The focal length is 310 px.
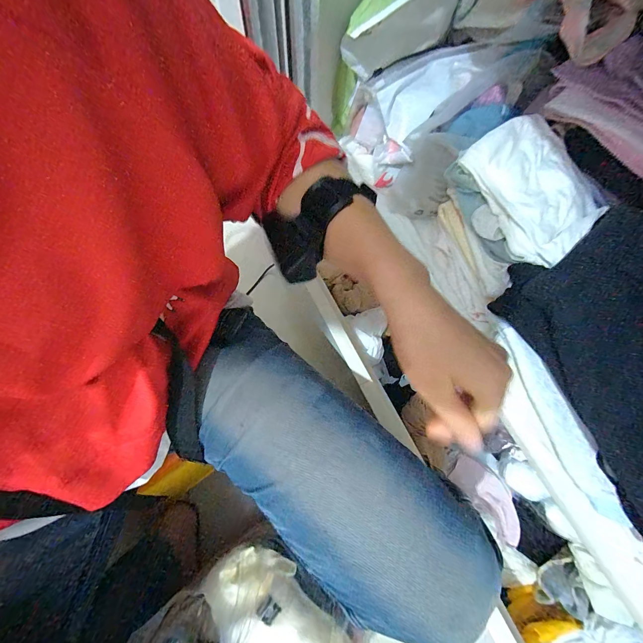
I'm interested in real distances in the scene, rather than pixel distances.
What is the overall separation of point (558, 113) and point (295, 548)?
547 millimetres

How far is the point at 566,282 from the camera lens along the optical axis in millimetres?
316

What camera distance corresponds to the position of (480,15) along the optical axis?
0.380m

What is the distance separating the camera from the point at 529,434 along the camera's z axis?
14.10 inches

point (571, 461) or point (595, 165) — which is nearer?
point (571, 461)

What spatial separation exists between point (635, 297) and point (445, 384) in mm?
224

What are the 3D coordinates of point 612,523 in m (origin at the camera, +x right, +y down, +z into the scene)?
(0.296, 0.206, 0.312)

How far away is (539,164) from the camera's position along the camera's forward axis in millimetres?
368

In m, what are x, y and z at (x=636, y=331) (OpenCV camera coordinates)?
(0.283, 0.009, 0.276)

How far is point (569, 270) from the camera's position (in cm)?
31.8

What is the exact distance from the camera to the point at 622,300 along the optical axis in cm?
28.7

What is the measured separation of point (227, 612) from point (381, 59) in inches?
27.49

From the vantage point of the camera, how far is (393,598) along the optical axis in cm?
21.3

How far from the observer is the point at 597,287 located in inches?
11.92

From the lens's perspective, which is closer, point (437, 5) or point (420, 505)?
point (420, 505)

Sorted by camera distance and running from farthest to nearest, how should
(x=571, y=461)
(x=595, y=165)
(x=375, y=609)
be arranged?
1. (x=595, y=165)
2. (x=571, y=461)
3. (x=375, y=609)

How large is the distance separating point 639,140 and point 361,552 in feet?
1.550

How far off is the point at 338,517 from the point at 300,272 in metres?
0.203

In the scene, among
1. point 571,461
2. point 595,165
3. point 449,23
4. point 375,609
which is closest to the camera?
point 375,609

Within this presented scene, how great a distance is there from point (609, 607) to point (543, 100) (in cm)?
60.0

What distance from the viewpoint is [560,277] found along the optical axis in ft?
1.055

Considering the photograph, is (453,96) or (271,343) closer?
(271,343)

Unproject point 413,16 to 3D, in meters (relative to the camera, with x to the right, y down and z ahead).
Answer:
(0.111, -0.368, 0.370)
